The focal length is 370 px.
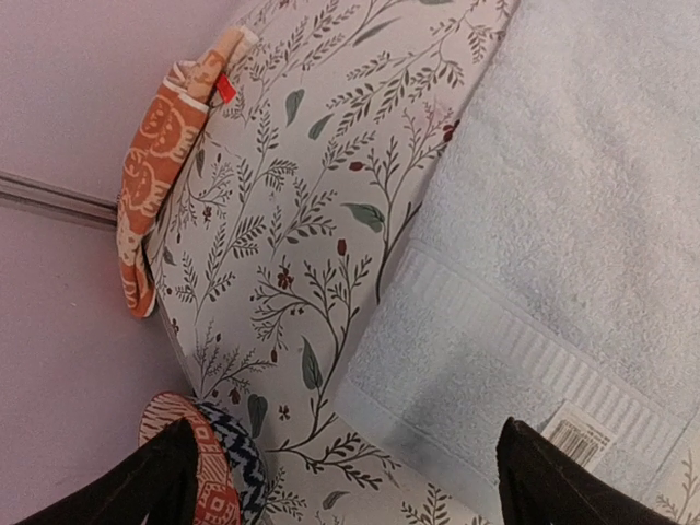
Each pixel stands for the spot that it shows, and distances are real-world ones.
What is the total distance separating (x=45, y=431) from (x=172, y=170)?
26.1 centimetres

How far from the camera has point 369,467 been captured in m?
0.185

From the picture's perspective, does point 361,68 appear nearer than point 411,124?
No

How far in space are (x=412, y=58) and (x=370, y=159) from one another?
73 mm

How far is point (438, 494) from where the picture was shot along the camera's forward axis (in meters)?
0.160

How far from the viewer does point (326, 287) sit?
0.221m

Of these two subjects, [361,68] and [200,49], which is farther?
[200,49]

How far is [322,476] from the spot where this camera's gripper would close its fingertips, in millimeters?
134

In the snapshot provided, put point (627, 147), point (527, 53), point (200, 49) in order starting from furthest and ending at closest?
point (200, 49), point (527, 53), point (627, 147)

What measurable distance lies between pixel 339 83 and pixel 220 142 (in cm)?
13.1

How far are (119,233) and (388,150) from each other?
30.0cm

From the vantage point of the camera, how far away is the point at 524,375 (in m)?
0.150

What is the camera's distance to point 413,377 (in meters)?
0.180

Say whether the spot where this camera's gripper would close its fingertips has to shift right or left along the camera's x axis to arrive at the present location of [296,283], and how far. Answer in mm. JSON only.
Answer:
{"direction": "left", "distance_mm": 32}

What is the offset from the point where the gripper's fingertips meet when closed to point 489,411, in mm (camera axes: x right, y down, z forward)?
(67, 21, 62)

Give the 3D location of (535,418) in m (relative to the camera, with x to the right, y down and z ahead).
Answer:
(0.085, 0.073, 0.143)

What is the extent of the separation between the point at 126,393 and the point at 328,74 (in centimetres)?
32.8

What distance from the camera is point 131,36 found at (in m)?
0.328

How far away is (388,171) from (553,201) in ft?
0.307

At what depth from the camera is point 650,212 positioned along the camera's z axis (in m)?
0.127

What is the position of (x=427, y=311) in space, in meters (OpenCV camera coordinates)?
(0.040, 0.027, 0.182)

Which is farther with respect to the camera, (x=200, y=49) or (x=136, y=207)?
(x=200, y=49)

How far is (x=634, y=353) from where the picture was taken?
0.404ft

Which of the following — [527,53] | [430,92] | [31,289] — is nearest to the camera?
[527,53]

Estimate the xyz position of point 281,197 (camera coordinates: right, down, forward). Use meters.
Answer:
(-0.045, -0.041, 0.254)

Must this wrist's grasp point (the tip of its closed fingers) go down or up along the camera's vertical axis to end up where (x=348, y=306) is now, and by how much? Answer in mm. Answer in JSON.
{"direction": "up", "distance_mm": 24}

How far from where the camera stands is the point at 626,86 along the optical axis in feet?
0.447
